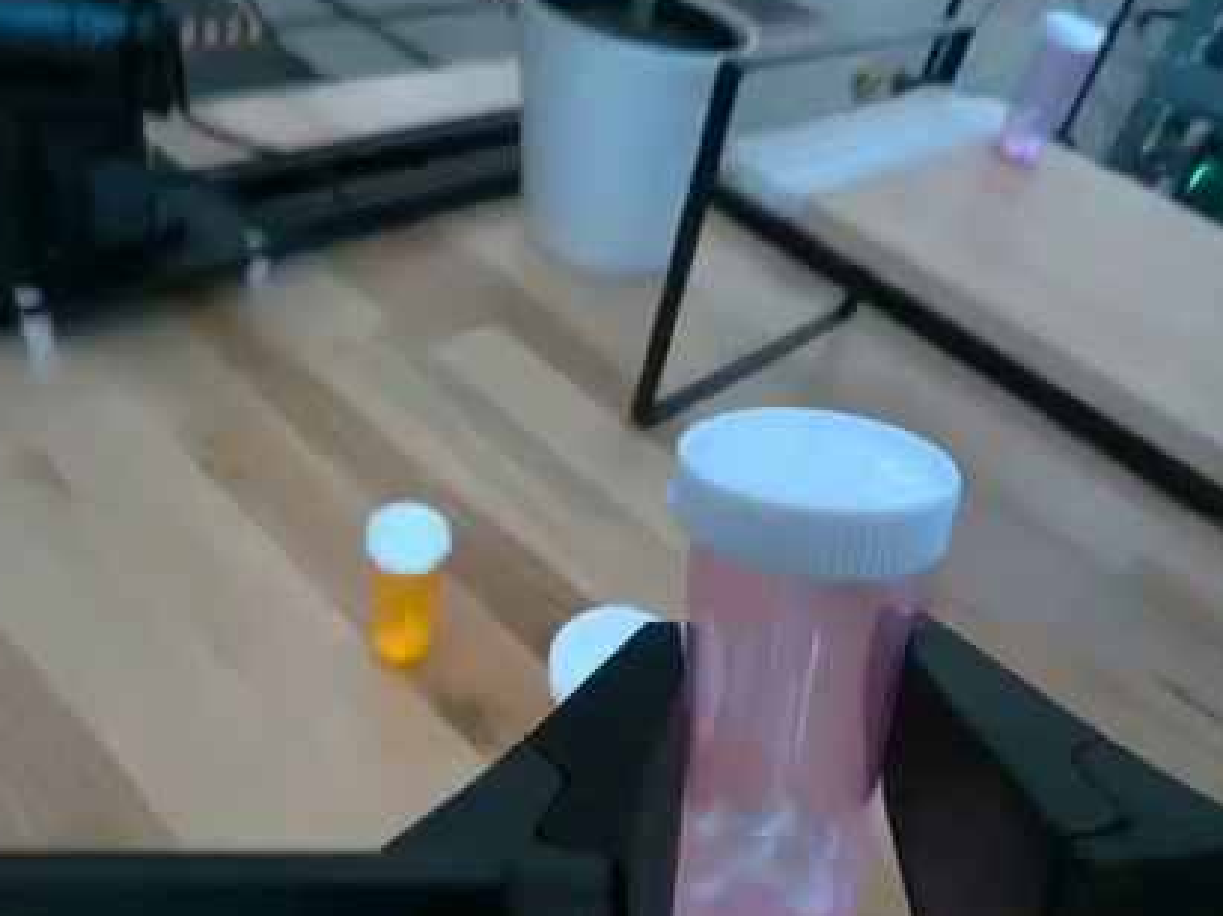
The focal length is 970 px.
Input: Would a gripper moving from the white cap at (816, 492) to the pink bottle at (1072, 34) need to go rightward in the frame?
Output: yes
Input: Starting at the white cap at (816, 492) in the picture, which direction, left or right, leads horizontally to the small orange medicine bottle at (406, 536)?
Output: left
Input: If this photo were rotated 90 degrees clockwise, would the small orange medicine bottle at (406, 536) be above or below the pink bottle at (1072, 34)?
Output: above
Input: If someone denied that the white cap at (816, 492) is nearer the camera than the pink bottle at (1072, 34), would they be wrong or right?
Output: wrong
